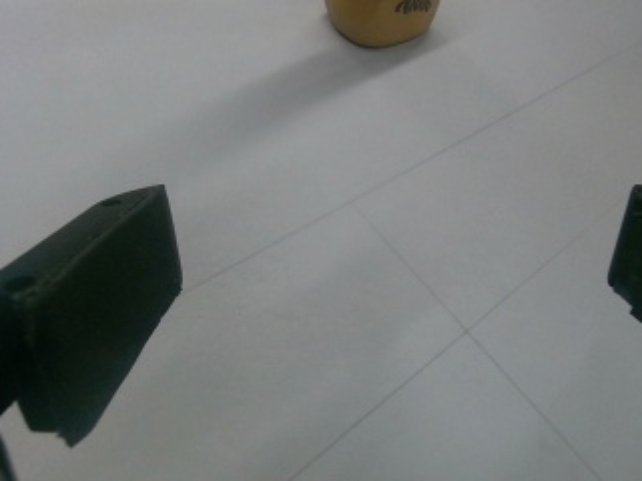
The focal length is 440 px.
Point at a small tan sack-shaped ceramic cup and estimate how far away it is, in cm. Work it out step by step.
Location: (378, 23)
Edges: (334, 23), (430, 23)
Size in the image = 430 − 334 = 96 px
Actual size ≈ 7.1 cm
Depth = focal length × actual size ÷ size in the image = 440 × 7.1 ÷ 96 = 32.5 cm
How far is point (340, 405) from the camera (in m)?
0.184
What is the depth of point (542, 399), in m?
0.199
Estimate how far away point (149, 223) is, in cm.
7.6
